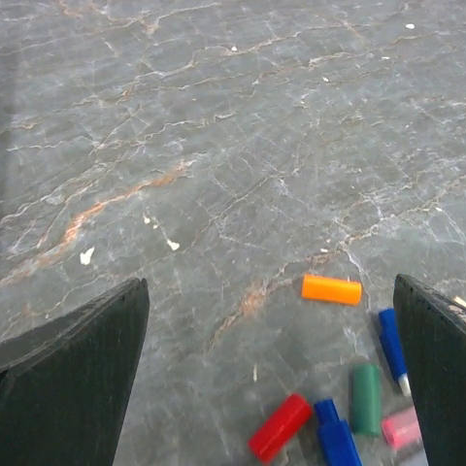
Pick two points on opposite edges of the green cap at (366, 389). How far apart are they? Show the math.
True size ≈ 3.0 cm
Edges: (366, 363), (366, 434)
Size in the image = 434 - 363 = 71 px
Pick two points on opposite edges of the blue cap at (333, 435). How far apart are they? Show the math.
True size ≈ 1.4 cm
Edges: (319, 440), (349, 430)
Size in the image = √((349 - 319)² + (440 - 430)²) = 32 px
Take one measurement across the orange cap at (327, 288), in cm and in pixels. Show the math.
True size ≈ 3.1 cm
Edges: (302, 285), (362, 294)
Size in the image = √((362 - 302)² + (294 - 285)²) = 61 px
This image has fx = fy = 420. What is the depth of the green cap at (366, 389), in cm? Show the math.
Depth = focal length · true size / size in the image = 420 · 3.0 / 71 = 17.7 cm
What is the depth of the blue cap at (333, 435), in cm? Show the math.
Depth = focal length · true size / size in the image = 420 · 1.4 / 32 = 18.4 cm
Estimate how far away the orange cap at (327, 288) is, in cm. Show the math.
Depth = focal length · true size / size in the image = 420 · 3.1 / 61 = 21.3 cm
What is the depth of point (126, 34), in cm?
34.1
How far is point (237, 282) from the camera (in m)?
0.227
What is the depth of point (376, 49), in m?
0.345
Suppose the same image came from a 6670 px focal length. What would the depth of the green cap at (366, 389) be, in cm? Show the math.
Depth = focal length · true size / size in the image = 6670 · 3.0 / 71 = 281.8 cm
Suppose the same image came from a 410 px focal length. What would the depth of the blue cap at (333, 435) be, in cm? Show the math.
Depth = focal length · true size / size in the image = 410 · 1.4 / 32 = 17.9 cm
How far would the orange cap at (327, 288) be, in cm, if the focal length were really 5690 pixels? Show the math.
Depth = focal length · true size / size in the image = 5690 · 3.1 / 61 = 289.2 cm
